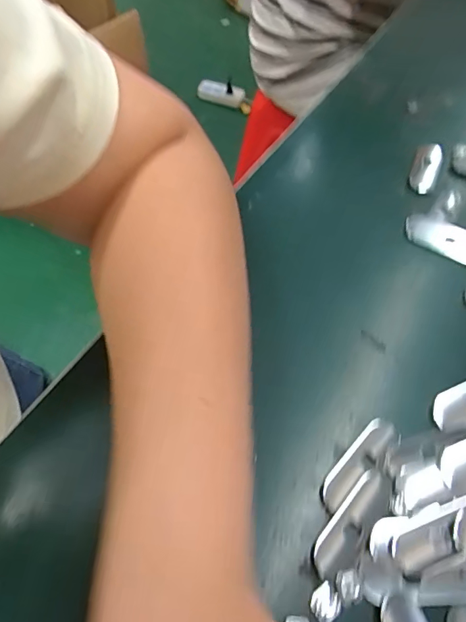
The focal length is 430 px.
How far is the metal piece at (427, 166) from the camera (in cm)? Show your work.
Endpoints: (434, 143), (417, 194)
True size ≈ 4.0 cm
Size in the image = √((434 - 417)² + (194 - 143)²) = 54 px
Depth = focal length × true size / size in the image = 430 × 4.0 / 54 = 31.9 cm
